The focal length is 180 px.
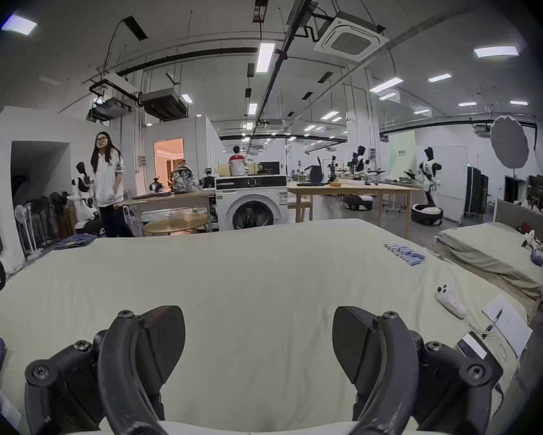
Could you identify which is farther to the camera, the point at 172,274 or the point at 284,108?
the point at 284,108

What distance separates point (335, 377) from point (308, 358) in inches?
2.40

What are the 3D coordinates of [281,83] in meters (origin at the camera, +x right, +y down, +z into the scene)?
(0.555, -6.161, 6.900)

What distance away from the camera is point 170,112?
4635 millimetres

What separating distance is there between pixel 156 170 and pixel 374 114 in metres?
8.400

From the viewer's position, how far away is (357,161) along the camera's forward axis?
13.038ft

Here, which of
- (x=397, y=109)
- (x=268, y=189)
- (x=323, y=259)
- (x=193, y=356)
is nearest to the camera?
(x=193, y=356)

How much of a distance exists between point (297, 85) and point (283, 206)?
8.500 meters

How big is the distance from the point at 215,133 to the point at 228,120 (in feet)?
4.486

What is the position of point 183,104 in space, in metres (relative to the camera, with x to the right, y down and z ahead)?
(-2.941, -3.959, 4.998)

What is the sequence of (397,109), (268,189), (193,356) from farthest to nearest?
(397,109), (268,189), (193,356)

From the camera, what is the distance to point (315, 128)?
827.7cm

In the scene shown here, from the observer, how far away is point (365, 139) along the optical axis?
5785mm

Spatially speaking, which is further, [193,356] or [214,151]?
[214,151]

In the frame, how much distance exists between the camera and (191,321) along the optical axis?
33.2 centimetres

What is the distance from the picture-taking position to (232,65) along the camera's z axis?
522.1cm

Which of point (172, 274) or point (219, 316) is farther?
point (172, 274)

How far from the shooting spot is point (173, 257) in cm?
64.0

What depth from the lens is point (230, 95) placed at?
295.42 inches

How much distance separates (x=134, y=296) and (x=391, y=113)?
1100.6 cm

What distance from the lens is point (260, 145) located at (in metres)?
8.118

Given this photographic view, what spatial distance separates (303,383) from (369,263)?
0.473 metres

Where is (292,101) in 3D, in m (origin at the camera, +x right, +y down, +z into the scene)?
(1.183, -6.047, 8.307)
